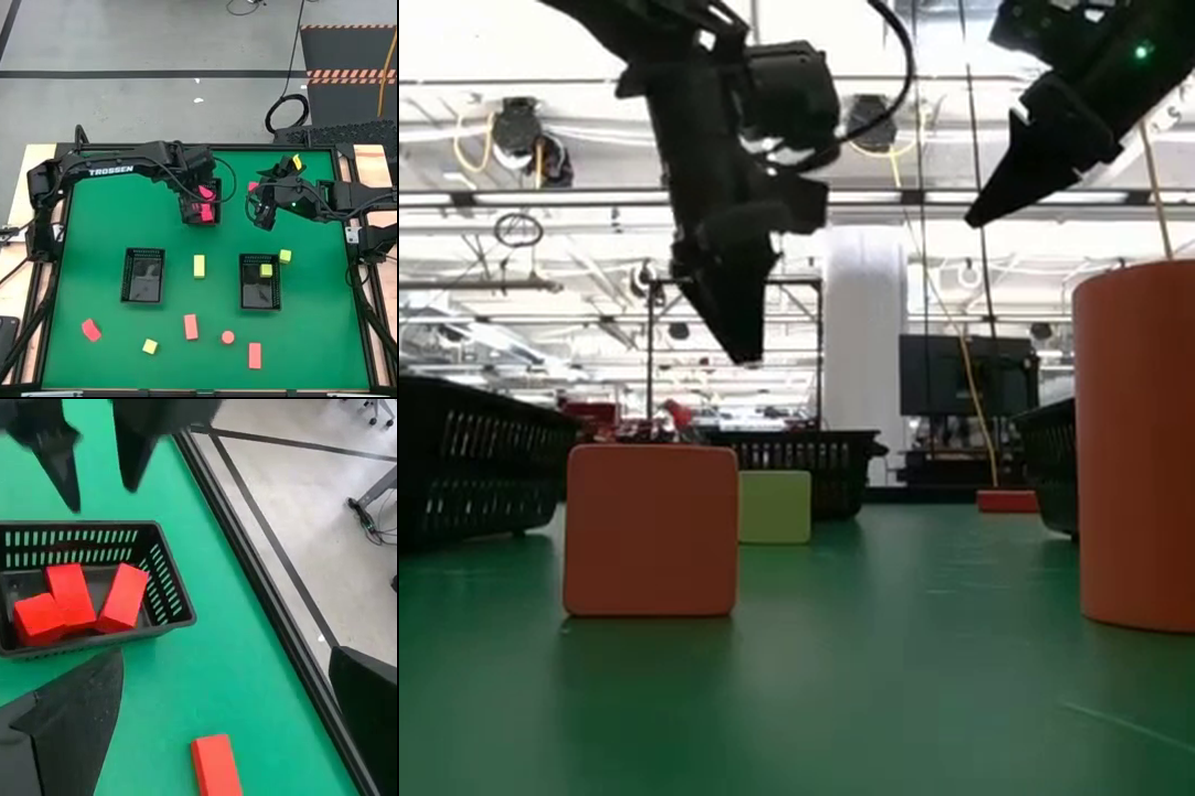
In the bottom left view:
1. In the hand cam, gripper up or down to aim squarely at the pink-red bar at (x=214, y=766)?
down
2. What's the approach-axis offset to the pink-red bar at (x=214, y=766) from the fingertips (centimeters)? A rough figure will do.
12
